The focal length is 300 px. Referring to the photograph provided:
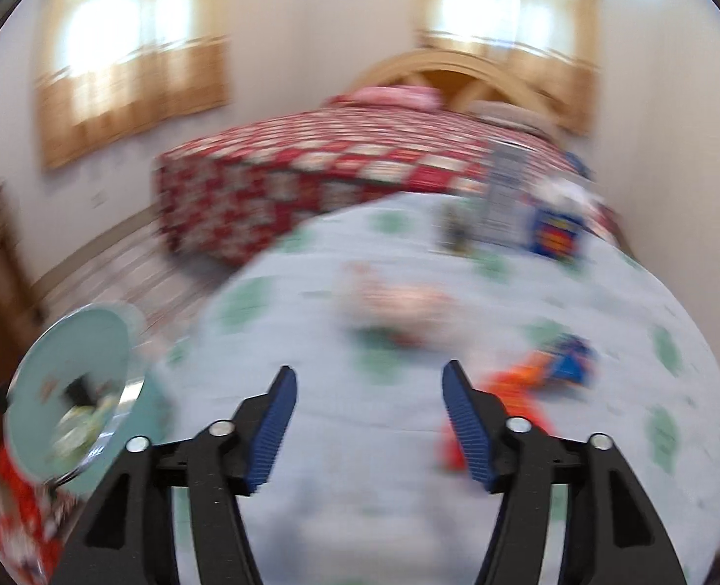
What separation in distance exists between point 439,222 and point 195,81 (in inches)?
92.72

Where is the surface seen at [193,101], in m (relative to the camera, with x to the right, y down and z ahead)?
(-1.264, -1.438, 1.679)

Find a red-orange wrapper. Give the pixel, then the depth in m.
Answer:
(513, 387), 0.171 m

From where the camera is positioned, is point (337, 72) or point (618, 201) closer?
point (618, 201)

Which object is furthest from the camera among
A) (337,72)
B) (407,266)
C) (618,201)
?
(337,72)

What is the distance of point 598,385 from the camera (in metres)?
0.19

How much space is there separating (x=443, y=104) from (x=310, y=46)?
1516 mm

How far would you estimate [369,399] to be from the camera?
0.19 m

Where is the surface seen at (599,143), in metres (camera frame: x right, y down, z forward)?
(1.889, -1.186, 1.608)

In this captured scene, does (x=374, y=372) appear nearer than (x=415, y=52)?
Yes

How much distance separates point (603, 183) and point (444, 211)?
8.052 ft

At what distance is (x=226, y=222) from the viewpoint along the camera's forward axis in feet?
3.28

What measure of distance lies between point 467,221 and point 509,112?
1.94m

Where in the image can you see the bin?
(72, 363)

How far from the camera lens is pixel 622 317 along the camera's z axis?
0.25 meters

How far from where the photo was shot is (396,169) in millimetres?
616

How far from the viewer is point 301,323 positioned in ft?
0.79

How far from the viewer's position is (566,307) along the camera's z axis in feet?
0.87

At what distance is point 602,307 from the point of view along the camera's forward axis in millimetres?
262

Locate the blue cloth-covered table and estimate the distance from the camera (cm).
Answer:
(346, 456), 15.8 cm
